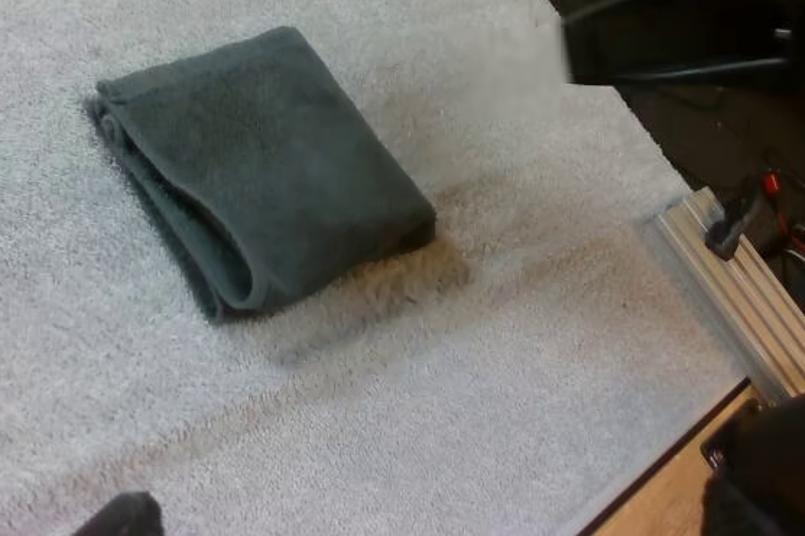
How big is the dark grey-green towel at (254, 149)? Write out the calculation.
Actual size: about 13.6 cm
Opposite edges: (198, 57), (333, 279)
Apparent size = sqrt((333 - 198)^2 + (279 - 57)^2) = 260 px
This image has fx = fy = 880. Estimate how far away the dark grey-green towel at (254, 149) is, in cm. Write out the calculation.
Distance from the camera = focal length * actual size / apparent size = 880 * 13.6 / 260 = 46.0 cm
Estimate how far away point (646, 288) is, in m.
0.56
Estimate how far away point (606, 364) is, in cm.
50.3
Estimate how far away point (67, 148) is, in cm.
39.3
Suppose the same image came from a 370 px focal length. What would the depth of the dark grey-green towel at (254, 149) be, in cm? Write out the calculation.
Distance from the camera = focal length * actual size / apparent size = 370 * 13.6 / 260 = 19.4 cm
